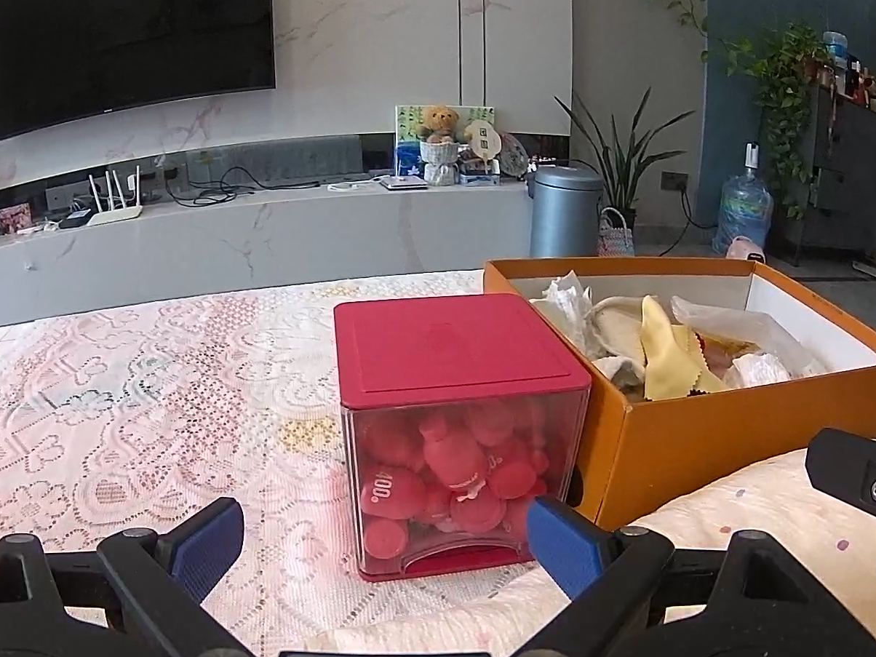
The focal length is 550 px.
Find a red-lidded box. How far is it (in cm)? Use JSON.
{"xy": [464, 399], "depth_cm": 23.5}
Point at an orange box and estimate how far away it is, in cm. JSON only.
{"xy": [642, 455], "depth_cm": 23.8}
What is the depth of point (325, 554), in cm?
30.4
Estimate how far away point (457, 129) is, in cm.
187.7
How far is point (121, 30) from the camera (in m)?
1.415
